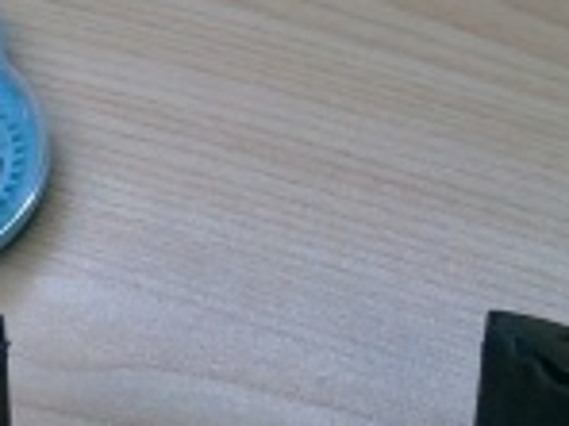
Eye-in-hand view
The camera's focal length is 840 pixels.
<question>Given the spot at pixel <309, 408> and the spot at pixel <386, 36>, return the one farther from the camera.</question>
<answer>The spot at pixel <386, 36> sits farther back.</answer>
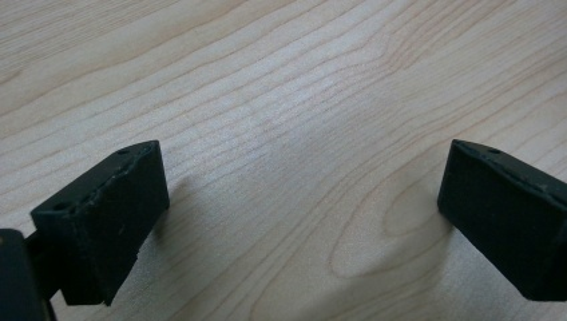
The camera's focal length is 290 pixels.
<question>Given the spot at pixel <363, 40> and the spot at pixel <165, 218>, return the one farther from the camera.</question>
<answer>The spot at pixel <363, 40> sits farther back.</answer>
